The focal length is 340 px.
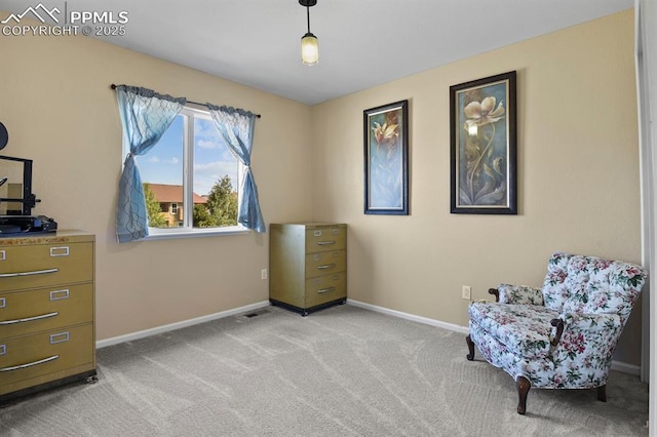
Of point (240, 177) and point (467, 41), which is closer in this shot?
point (467, 41)

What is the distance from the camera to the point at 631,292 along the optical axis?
6.43 feet

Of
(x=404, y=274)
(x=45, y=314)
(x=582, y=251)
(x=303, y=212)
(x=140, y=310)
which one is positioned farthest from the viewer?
(x=303, y=212)

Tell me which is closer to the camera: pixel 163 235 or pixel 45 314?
pixel 45 314

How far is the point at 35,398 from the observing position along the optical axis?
202 centimetres

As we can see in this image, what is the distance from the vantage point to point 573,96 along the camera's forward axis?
257 cm

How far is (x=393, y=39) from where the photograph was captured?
277cm

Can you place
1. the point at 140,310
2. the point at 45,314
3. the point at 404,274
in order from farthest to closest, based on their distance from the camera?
the point at 404,274 > the point at 140,310 > the point at 45,314

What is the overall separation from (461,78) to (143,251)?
3257 mm

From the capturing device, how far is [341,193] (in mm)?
4195

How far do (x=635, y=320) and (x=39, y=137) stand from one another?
440cm

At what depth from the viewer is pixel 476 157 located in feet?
9.96

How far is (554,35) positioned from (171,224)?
11.9 feet

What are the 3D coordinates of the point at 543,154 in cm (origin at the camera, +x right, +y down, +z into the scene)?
(169, -50, 270)

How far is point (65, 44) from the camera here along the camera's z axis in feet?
8.55

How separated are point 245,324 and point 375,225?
5.64 ft

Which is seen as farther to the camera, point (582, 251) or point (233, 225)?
point (233, 225)

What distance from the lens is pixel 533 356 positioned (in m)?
1.93

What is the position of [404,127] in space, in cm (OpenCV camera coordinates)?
(79, -94, 354)

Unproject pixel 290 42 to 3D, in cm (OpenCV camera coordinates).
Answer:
(-32, -145, 283)

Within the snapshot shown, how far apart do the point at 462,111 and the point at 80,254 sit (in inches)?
125

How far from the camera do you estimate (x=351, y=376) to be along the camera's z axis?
2311 mm

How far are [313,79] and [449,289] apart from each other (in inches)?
99.9
